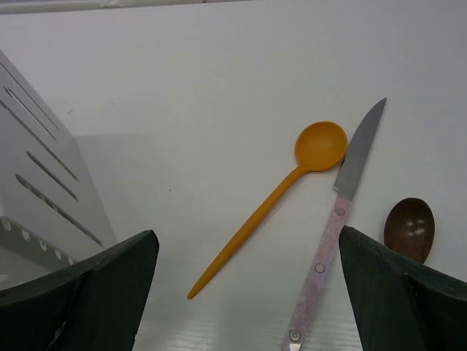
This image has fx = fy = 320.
**Question:** If a crop box centered on the yellow-orange spoon at [269, 205] were slid until it was centered on the brown spoon at [409, 228], would it slide left or right?
**Answer:** Right.

**Question:** Would 'it's to the left of the yellow-orange spoon at [269, 205]' be a correct hint for locating the brown spoon at [409, 228] in this photo?
**Answer:** No.

